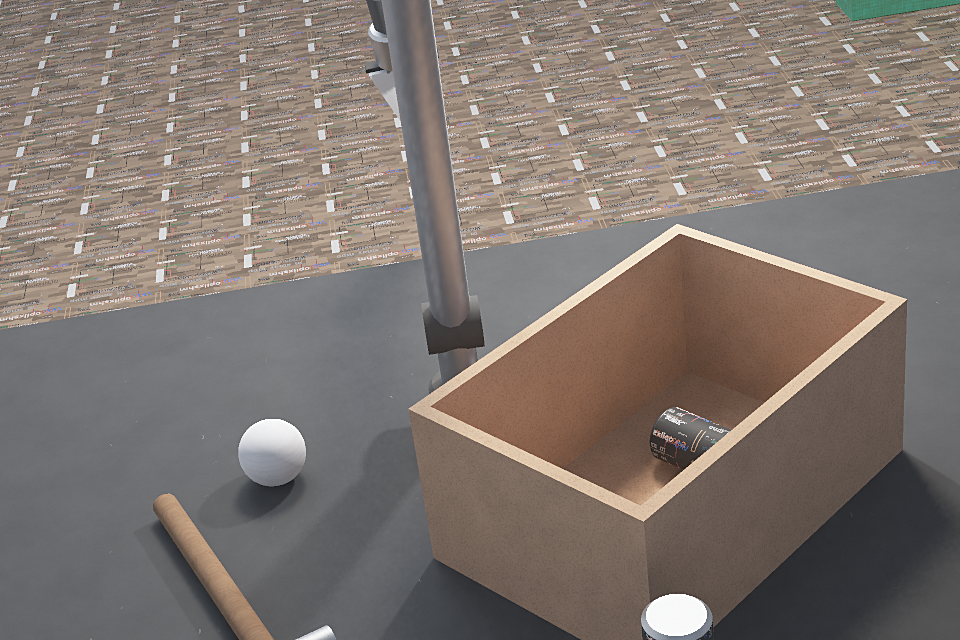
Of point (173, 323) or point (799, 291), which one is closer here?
point (799, 291)

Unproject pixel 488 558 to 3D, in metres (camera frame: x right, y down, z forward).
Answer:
(0.007, 0.210, 1.431)

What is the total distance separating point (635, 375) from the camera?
162.8 centimetres

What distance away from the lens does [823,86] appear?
4.108 metres

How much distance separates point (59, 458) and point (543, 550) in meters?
0.601

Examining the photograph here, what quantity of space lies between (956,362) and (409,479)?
572 millimetres

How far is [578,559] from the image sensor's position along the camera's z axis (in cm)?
133.2

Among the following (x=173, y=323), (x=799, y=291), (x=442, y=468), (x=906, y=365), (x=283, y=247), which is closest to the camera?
(x=442, y=468)

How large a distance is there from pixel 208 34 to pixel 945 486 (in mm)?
3757

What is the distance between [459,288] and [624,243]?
0.412m

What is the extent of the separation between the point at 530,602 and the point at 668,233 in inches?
16.17

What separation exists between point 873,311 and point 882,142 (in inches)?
96.32

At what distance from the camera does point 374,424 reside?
1688 mm

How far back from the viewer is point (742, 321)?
1605 mm

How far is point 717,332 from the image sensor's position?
5.373 feet

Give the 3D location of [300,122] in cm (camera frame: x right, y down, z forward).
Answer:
(-47.4, -52.1, 428.7)

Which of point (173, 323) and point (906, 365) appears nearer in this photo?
point (906, 365)

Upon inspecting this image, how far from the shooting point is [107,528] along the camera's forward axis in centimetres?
159.2

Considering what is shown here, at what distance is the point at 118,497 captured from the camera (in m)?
1.632

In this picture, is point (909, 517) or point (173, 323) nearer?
point (909, 517)

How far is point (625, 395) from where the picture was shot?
5.334 ft

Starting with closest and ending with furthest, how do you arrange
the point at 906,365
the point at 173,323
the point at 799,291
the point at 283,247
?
the point at 799,291 → the point at 906,365 → the point at 173,323 → the point at 283,247

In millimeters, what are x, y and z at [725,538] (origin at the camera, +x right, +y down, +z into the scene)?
(204, 182, 1349)
